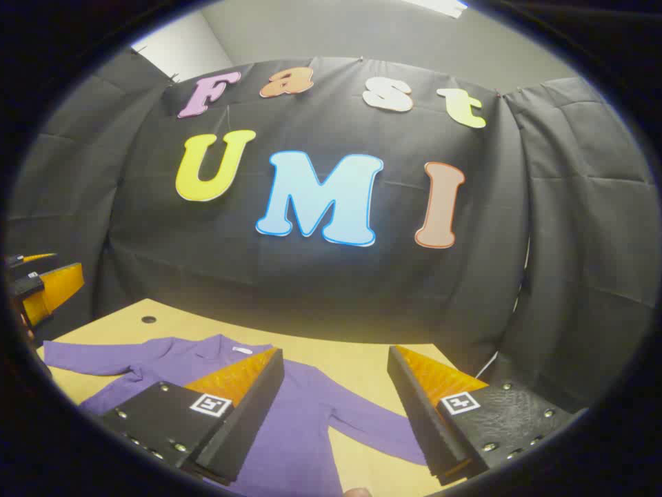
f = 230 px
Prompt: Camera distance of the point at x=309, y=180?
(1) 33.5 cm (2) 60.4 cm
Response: 2

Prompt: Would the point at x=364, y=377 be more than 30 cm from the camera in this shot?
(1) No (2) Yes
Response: 2

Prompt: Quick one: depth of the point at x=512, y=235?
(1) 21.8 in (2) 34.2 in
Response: 1

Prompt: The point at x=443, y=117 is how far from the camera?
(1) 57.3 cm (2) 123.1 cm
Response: 1

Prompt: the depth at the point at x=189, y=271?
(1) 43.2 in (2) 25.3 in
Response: 2

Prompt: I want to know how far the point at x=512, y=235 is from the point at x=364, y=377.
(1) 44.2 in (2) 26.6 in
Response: 2

